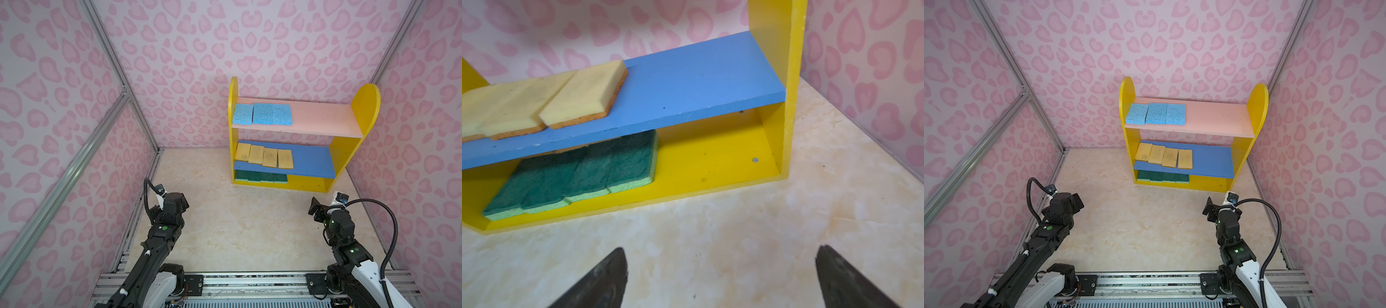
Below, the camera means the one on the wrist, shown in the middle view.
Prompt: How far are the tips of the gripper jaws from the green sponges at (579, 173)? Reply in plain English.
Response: Distance is 0.350 m.

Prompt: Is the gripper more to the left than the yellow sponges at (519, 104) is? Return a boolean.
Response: False

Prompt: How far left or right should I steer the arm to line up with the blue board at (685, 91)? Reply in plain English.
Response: My estimate is 0.039 m to the left.

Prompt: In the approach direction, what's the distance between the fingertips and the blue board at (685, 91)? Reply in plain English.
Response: 0.174 m more.

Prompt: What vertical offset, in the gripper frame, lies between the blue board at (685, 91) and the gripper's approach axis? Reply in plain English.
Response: It's 0.037 m up.

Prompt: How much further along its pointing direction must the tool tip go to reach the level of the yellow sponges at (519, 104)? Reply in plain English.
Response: Approx. 0.179 m.

